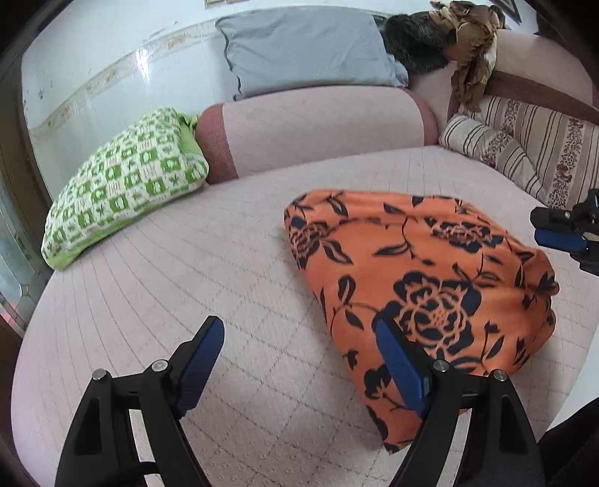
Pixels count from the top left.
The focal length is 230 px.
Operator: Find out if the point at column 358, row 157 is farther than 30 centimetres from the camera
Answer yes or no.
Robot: yes
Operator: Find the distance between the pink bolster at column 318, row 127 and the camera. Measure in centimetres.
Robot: around 56.1 centimetres
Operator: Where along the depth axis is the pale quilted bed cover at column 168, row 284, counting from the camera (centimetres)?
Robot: around 27.6 centimetres
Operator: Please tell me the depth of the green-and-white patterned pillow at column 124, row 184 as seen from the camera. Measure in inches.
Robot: around 14.9 inches
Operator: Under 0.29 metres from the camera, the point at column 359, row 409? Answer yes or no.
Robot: yes
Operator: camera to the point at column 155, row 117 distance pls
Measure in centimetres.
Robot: around 46.8 centimetres
